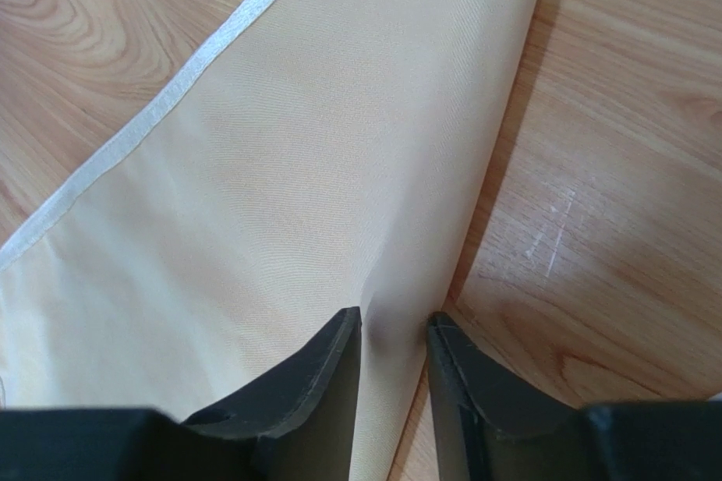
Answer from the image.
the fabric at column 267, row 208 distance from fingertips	71 mm
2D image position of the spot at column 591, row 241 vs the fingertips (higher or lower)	higher
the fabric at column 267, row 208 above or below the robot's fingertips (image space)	above
